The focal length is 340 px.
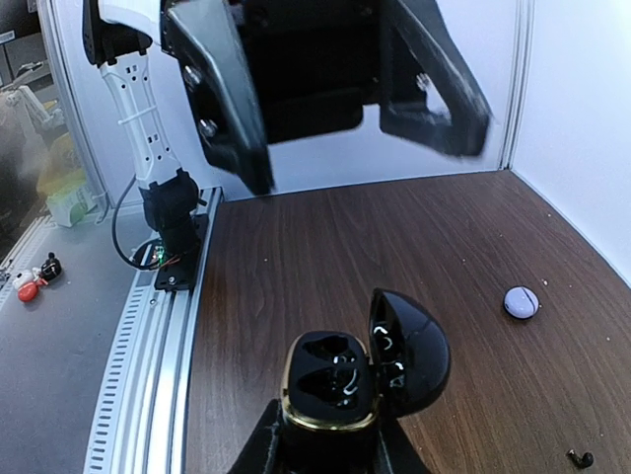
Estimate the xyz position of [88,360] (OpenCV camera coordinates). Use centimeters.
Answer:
(-32.9, 17.8, 37.2)

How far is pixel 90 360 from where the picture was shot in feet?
1.220

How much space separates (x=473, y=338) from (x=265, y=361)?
26.2 centimetres

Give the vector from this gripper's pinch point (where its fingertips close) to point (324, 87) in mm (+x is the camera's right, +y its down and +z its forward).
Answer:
(0, -115, 37)

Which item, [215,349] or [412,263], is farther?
[412,263]

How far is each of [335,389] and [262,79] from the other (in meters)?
0.109

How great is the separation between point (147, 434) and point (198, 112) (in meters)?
0.360

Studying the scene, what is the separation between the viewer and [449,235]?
549 millimetres

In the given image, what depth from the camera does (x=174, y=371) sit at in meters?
0.366

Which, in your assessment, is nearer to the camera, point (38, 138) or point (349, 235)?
point (349, 235)

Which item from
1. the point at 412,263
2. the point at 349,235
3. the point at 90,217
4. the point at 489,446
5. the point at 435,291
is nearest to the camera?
the point at 489,446

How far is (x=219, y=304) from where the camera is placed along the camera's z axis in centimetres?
45.8

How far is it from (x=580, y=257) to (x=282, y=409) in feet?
2.061

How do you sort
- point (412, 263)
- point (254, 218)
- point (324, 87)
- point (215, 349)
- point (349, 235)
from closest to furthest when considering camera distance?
point (324, 87) < point (215, 349) < point (412, 263) < point (349, 235) < point (254, 218)

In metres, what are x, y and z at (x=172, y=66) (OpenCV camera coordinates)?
(-0.291, -0.330, 0.556)

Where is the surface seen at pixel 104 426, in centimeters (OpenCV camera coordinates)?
(-26.0, 22.9, 29.7)

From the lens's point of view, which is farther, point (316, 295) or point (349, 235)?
point (349, 235)

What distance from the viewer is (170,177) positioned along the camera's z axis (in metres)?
0.453

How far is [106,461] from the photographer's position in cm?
26.2

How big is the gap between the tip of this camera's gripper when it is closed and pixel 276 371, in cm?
30.0

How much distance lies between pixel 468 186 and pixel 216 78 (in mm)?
705

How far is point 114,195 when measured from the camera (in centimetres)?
68.9

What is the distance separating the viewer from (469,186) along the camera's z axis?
0.683 m

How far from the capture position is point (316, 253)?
536mm

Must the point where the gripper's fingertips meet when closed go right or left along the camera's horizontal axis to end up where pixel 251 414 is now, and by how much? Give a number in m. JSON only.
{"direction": "left", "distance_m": 0.076}

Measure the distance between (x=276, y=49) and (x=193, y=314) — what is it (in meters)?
0.412

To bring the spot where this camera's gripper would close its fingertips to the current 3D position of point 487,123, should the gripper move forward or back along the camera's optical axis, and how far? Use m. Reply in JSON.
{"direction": "back", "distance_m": 0.018}
